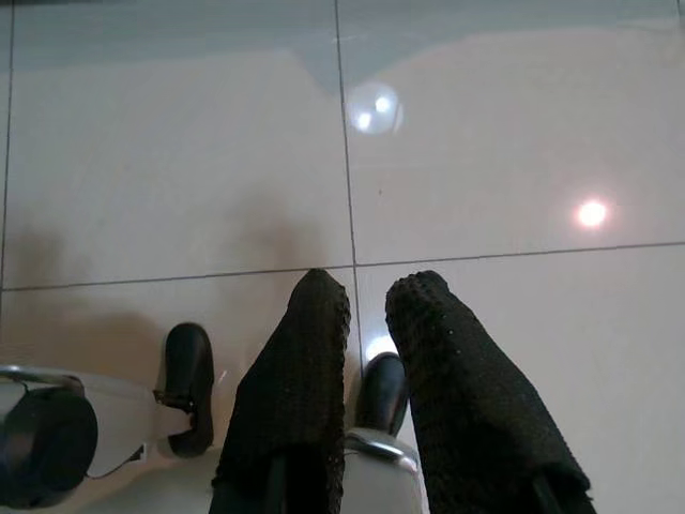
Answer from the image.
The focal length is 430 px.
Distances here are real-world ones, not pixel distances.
How far is pixel <146, 229> from pixel <212, 226>?
About 111 millimetres

what depth is pixel <146, 229> at
About 692 millimetres

Where along the depth axis is pixel <417, 200>, counting from the camera?
About 662 millimetres

How far are pixel <429, 252> and pixel <267, 185> from each other?
About 275 millimetres

Pixel <212, 226> is how far from the camera?
About 683 millimetres

distance camera pixel <429, 252>
About 653 millimetres

If I drew a straight line from pixel <323, 117> to pixel <417, 200>, how long would it be?
About 202 millimetres

